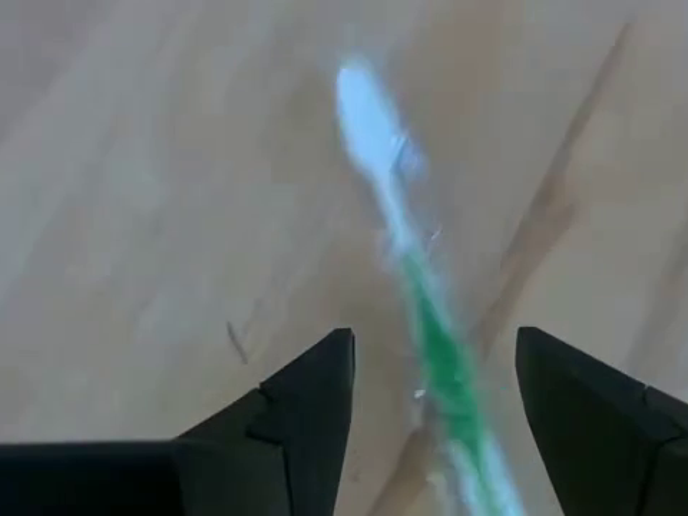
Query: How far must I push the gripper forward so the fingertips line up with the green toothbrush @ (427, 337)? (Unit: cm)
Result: around 2.4 cm
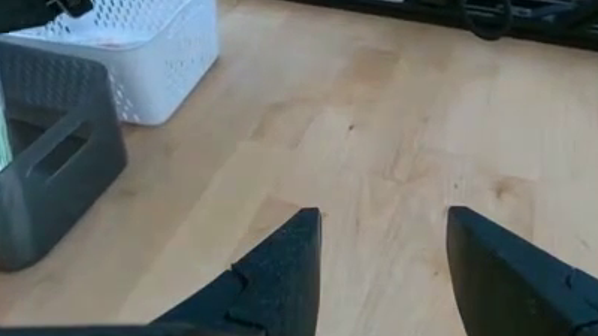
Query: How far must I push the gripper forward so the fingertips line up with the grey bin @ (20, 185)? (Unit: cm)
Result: around 16.0 cm
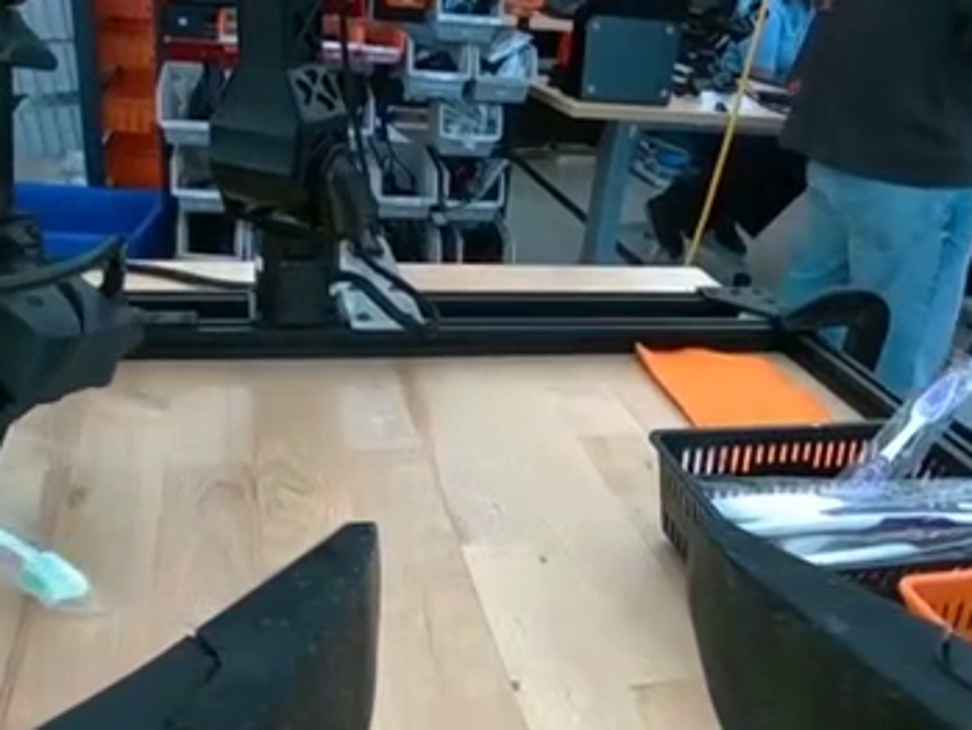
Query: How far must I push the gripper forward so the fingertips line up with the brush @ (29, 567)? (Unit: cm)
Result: around 23.6 cm
